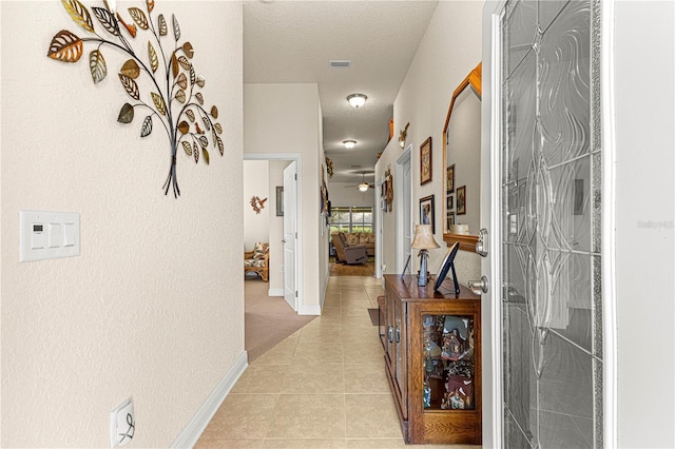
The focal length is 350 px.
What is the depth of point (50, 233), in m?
0.89
